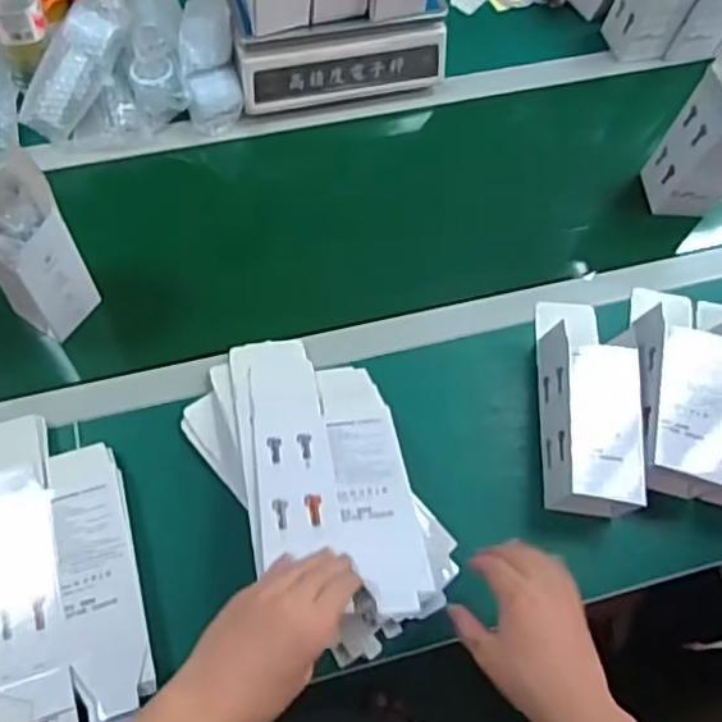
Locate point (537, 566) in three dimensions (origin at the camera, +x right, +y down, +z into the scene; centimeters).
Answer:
(13.8, 16.3, 61.7)

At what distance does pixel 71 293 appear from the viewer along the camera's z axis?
2.432ft

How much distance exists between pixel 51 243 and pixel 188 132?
1.090 feet

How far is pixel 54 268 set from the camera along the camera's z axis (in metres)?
0.688

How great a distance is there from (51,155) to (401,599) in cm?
68.3

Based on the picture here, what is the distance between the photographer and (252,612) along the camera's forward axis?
52.4 cm

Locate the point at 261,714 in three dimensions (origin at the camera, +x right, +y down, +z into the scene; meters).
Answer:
(-0.069, 0.232, 0.498)

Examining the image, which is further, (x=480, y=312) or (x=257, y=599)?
(x=480, y=312)

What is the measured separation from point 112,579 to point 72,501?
86 mm

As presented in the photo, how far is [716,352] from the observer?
82.6cm

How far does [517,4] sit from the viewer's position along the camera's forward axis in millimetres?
1097

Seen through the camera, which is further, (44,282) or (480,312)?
(480,312)

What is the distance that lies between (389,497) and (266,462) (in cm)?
12.1

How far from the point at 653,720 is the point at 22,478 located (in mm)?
1208

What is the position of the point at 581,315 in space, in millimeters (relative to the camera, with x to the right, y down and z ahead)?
(253, -57, 868)

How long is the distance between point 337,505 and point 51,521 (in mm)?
278

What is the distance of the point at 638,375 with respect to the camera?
769 millimetres

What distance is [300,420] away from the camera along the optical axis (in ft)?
2.390

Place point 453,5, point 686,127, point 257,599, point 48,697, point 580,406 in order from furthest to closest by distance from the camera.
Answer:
point 453,5 → point 686,127 → point 580,406 → point 48,697 → point 257,599

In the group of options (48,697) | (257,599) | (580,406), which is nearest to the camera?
(257,599)

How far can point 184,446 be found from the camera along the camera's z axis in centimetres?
75.2

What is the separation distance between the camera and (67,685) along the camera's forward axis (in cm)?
63.9
